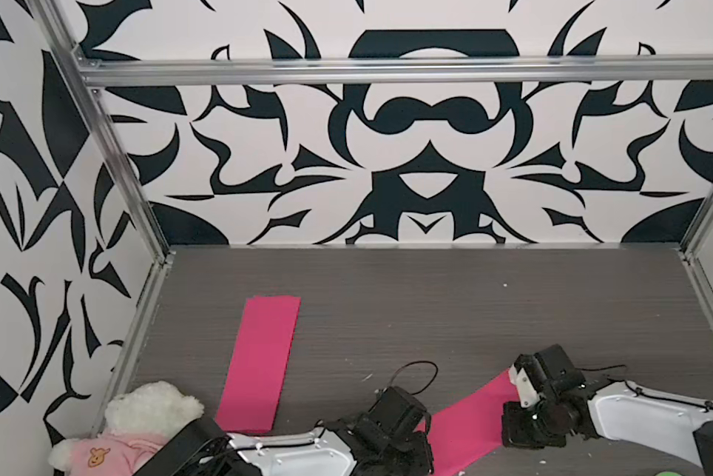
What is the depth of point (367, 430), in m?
0.732
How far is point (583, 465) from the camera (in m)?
0.923
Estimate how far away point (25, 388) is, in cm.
84.7
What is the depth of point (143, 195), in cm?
114.9
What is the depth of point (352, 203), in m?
1.182
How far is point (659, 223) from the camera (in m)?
1.227
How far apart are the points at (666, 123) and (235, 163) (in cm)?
82.7
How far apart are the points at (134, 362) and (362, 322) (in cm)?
43.8
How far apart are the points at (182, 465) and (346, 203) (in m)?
0.783
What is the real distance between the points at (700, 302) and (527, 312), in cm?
37.8
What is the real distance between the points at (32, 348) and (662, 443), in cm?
89.2
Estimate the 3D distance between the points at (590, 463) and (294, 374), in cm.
53.8
